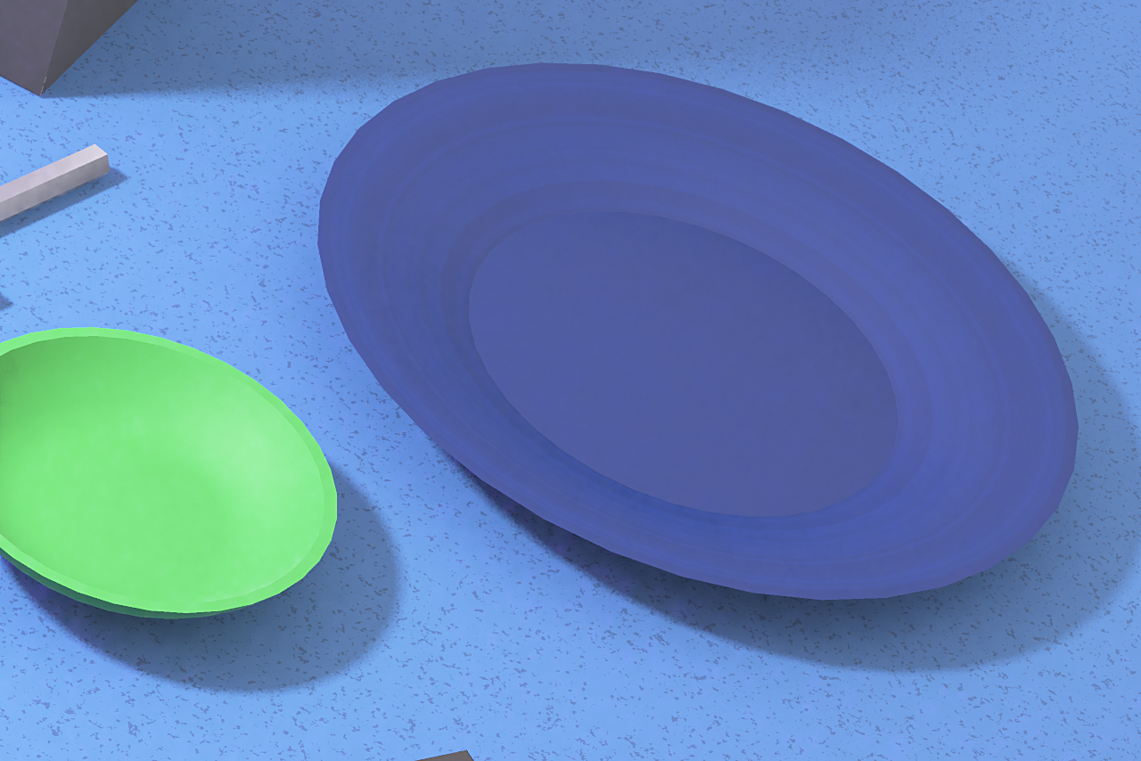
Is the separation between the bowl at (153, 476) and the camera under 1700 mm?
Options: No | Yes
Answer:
Yes
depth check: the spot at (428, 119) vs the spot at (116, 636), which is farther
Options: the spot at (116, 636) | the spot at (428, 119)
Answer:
the spot at (428, 119)
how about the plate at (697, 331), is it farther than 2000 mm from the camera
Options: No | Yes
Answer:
No
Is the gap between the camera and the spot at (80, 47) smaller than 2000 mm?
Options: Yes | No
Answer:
Yes
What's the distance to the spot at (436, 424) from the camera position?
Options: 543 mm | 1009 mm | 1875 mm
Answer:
1009 mm
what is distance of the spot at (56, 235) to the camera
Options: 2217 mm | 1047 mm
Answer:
1047 mm
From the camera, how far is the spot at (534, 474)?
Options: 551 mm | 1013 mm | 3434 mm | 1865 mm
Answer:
1013 mm
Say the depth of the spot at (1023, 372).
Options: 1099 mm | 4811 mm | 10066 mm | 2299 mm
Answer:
1099 mm
